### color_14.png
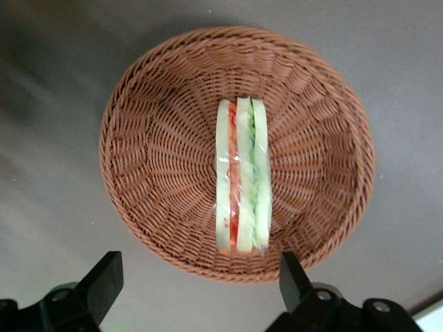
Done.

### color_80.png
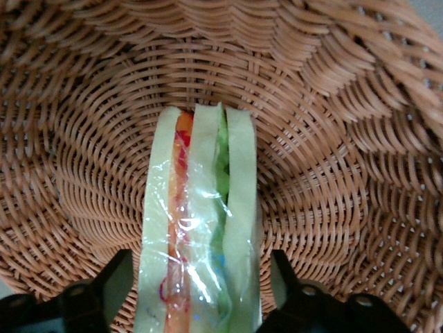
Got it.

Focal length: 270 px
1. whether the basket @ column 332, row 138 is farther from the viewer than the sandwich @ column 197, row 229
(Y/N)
Y
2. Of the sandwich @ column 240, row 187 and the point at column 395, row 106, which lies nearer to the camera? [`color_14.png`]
the sandwich @ column 240, row 187
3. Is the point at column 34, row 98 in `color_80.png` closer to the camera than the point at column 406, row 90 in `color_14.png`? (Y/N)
Y
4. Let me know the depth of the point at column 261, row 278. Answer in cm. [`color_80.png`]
around 20.2 cm
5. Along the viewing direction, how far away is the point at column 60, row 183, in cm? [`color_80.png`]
around 19.5 cm
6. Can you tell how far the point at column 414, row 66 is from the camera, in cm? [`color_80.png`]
around 8.6 cm
